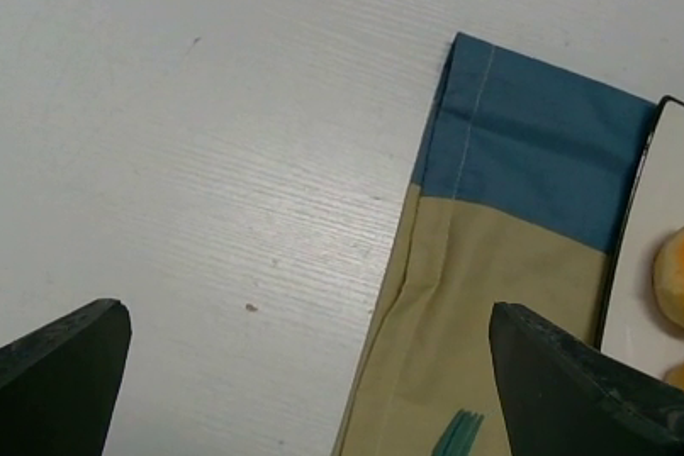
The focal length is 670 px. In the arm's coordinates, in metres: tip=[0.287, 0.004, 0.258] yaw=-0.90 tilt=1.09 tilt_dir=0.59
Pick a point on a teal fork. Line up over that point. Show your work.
Teal fork: pixel (454, 446)
Spot straight below the gripper: (255, 354)
Error right in the picture ≈ 0.117 m
Error up in the picture ≈ -0.053 m
Picture right, in the arm's axes = (cos(yaw), sin(yaw)) = (cos(-0.90), sin(-0.90)) = (0.622, -0.783)
Picture up, in the arm's axes = (-sin(yaw), cos(yaw)) = (0.783, 0.622)
Move = error right · picture right + error up · picture up = 0.117 · (0.622, -0.783) + (-0.053) · (0.783, 0.622) = (0.031, -0.125) m
New position = tip + move = (0.287, 0.004) + (0.031, -0.125) = (0.318, -0.121) m
Distance to move = √(0.031² + (-0.125)²) = 0.129 m
Lined up before the move (within 0.02 m)? 0.129 ≥ 0.02, so no
